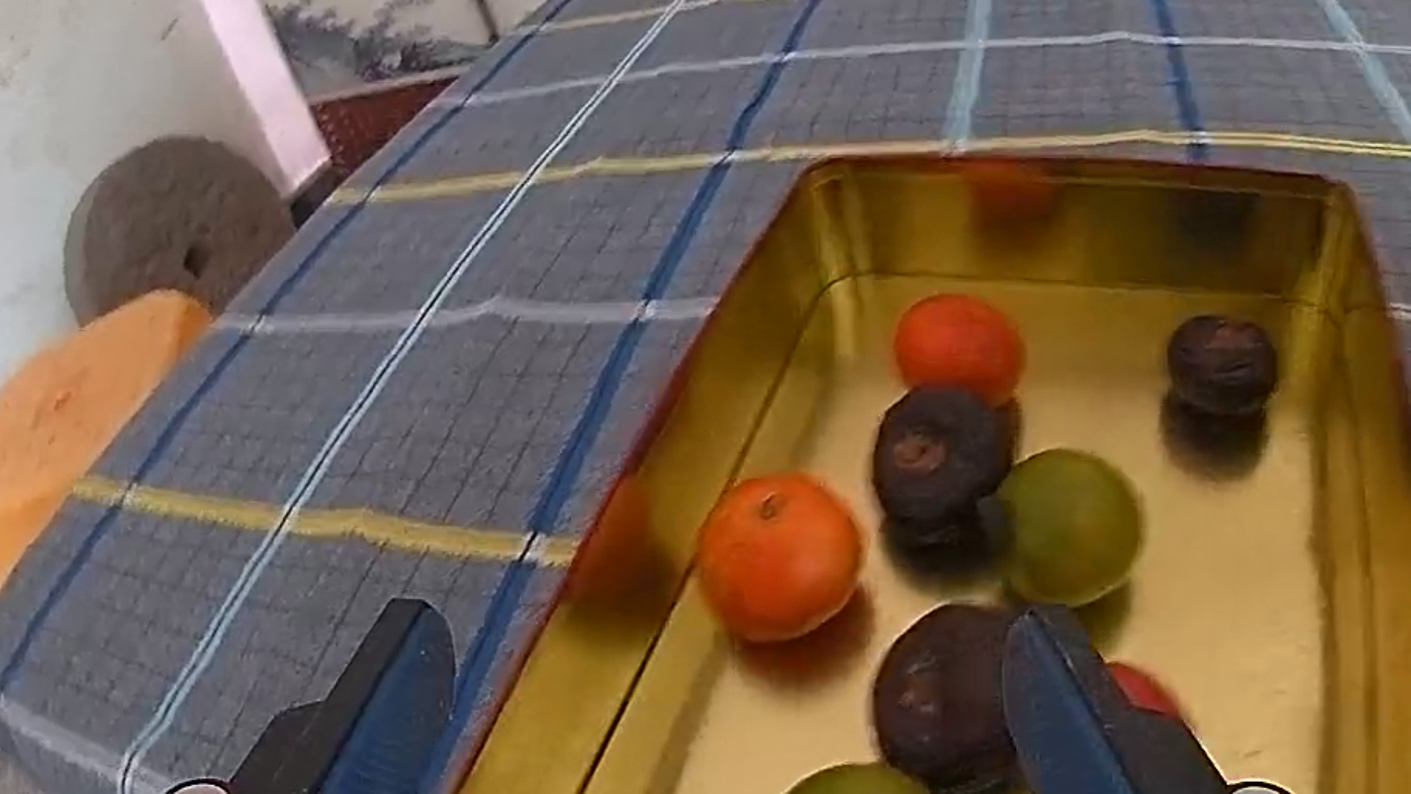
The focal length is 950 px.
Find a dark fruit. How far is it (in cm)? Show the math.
Position in the image: (938, 449)
Edge pixels: (910, 548), (963, 391)
Size in pixels = sqrt((963 - 910)^2 + (548 - 391)^2) = 166 px
Physical size: about 4.1 cm
Distance = focal length * physical size / size in pixels = 950 * 4.1 / 166 = 23.5 cm
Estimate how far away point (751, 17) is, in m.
0.560
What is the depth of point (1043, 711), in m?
0.098
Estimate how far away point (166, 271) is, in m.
1.421
